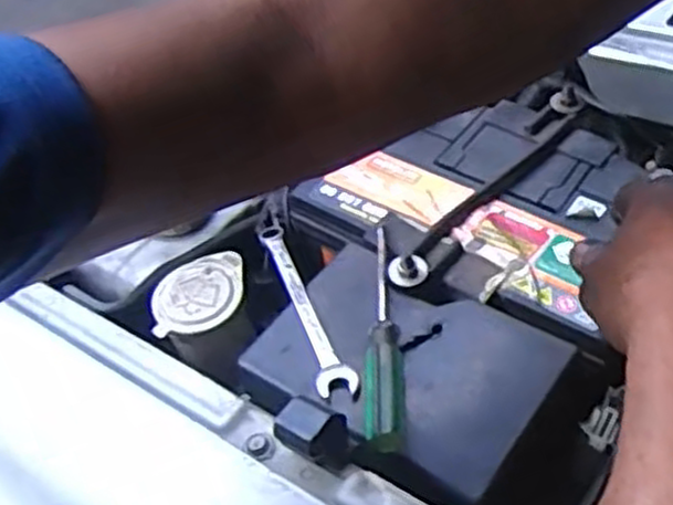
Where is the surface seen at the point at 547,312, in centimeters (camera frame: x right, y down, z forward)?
(13.1, 3.7, 51.2)

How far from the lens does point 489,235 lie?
21.75 inches

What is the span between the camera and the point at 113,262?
2.076ft

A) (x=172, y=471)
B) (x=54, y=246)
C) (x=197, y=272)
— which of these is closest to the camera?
(x=54, y=246)

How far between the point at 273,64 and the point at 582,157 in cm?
37.0

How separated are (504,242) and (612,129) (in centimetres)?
13.1

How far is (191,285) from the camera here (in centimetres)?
56.1

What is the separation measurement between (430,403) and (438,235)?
0.427ft

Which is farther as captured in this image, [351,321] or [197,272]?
[197,272]

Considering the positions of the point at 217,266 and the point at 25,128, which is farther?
the point at 217,266

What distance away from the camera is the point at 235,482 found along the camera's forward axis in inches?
15.82

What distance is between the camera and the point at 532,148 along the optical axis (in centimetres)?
60.0

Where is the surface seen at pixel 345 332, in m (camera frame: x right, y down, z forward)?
(0.005, 0.048, 0.507)

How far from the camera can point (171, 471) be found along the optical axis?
1.408 ft

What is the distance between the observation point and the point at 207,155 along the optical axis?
0.917ft

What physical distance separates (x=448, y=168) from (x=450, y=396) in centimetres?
19.5

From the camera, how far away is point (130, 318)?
556 millimetres

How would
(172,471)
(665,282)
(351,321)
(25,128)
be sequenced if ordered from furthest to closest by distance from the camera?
(351,321) > (172,471) > (665,282) > (25,128)

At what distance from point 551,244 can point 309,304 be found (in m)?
0.163

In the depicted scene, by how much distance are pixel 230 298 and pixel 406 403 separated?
0.146 meters

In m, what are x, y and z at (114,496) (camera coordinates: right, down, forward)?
(-0.115, 0.127, 0.442)

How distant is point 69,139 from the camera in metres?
0.247
